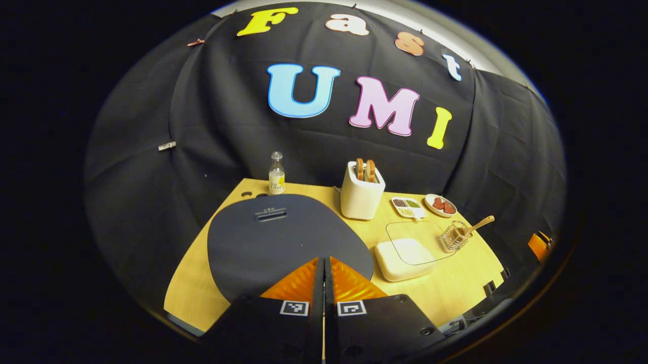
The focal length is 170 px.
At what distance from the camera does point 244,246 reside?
0.19 m

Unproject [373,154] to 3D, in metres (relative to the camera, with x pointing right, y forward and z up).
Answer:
(0.247, 0.767, 0.178)

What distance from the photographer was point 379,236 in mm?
498

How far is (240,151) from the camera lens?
2.264 ft

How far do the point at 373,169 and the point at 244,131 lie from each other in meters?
0.60

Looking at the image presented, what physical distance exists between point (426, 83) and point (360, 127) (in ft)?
1.72

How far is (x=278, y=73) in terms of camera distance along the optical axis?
0.56m

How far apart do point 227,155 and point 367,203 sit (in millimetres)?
700

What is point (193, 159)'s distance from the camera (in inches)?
25.28

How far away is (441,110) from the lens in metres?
0.66

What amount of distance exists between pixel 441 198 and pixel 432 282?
2.048 feet

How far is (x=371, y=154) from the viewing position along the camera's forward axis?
2.513 feet

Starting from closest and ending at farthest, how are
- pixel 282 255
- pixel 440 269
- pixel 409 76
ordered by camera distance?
pixel 282 255, pixel 440 269, pixel 409 76

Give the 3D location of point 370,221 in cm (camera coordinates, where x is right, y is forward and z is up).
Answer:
(17.3, 57.7, -15.1)

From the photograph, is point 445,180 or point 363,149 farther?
point 445,180

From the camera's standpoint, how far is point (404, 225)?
1.778ft

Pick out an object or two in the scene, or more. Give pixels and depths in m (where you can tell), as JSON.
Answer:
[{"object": "cutting board", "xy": [283, 237], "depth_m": 0.214}, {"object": "desk", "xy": [455, 288]}, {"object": "wire holder", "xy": [454, 236]}, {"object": "spoon", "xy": [479, 224]}]

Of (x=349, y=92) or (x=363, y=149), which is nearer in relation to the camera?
(x=349, y=92)
